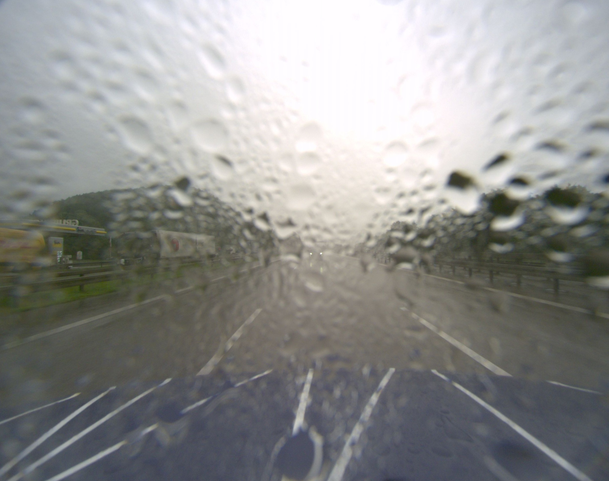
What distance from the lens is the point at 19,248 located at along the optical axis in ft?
44.3

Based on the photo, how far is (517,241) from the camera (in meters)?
34.1

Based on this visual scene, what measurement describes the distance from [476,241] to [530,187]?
11.4 meters

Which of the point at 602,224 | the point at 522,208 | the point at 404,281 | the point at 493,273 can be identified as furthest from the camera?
the point at 522,208

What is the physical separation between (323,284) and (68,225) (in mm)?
38416

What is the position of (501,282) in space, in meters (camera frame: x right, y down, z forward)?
(8.46, 1.81, 9.87)

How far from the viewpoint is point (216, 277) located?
49.7 feet

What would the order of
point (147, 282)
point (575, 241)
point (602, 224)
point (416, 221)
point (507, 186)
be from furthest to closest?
1. point (416, 221)
2. point (507, 186)
3. point (575, 241)
4. point (602, 224)
5. point (147, 282)

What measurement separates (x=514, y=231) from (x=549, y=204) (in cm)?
673

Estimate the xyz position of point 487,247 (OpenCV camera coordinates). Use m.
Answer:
(31.95, 1.34, 40.44)

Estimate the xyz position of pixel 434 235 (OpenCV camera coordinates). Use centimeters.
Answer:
(3192, -109, 5748)

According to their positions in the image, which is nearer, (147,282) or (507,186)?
(147,282)

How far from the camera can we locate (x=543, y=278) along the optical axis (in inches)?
275

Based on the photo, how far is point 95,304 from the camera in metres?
8.11

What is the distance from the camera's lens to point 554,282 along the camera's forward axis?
6601 millimetres

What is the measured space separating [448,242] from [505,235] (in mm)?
17283

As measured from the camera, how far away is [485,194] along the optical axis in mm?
43848

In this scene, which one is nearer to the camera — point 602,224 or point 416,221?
point 602,224

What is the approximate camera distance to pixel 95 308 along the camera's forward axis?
7.50 m

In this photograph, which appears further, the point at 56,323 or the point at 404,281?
the point at 404,281

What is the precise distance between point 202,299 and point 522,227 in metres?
45.5

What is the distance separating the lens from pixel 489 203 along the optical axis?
40374 millimetres

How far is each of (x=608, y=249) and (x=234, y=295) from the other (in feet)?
120
